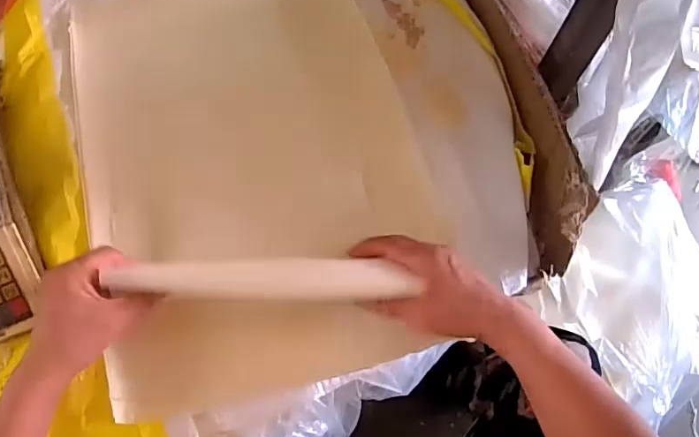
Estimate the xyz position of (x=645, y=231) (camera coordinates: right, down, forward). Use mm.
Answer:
(492, 20, 802)

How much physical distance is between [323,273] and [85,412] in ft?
0.776

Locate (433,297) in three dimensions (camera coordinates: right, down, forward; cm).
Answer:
(6.5, 6.0, 41.3)

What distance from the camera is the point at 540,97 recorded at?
0.535 m

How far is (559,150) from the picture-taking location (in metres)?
0.513

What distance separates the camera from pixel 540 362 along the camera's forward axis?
1.255 ft

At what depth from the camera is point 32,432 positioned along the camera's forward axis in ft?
1.007

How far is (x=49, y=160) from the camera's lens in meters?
0.468

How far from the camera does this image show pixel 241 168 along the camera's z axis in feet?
1.715

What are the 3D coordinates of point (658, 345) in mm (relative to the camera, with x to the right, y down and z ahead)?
(498, 192, 744)

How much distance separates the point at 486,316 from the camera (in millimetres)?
400

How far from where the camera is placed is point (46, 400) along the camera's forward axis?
32.1 cm

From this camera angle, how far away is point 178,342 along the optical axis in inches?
16.77
